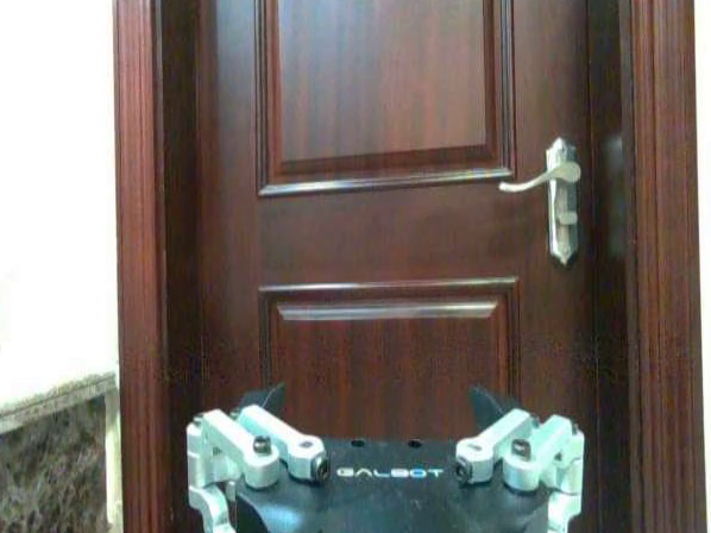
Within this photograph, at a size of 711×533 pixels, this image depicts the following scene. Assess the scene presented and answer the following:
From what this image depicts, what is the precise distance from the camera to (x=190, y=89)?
70.2 centimetres

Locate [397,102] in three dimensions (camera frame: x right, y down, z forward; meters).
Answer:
(0.073, -0.211, 0.664)

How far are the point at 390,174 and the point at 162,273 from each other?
39.5 cm

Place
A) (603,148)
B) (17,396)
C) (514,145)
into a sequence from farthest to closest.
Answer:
1. (514,145)
2. (603,148)
3. (17,396)

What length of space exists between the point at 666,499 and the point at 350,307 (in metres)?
0.478

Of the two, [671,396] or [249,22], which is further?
[249,22]

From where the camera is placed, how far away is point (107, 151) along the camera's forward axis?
0.642 meters

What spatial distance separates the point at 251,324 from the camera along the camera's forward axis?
70.1cm

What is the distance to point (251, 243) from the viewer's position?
0.703 metres

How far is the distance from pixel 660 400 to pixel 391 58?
1.793 ft

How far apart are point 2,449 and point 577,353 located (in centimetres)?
79.9

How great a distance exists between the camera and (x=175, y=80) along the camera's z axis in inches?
25.97

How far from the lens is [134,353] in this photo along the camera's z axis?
61.1 centimetres

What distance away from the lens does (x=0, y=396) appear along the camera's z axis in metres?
0.451

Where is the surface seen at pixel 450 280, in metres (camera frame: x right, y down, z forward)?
(0.159, 0.018, 0.645)

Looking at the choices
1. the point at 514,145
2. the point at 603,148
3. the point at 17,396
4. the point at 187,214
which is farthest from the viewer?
the point at 187,214

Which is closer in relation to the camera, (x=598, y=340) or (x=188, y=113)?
(x=598, y=340)

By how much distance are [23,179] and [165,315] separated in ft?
1.073

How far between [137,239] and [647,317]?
2.429ft

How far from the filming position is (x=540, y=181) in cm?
57.4

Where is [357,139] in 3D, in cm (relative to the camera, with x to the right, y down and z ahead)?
(0.4, -16.6, 67.6)

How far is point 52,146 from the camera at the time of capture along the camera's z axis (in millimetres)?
661
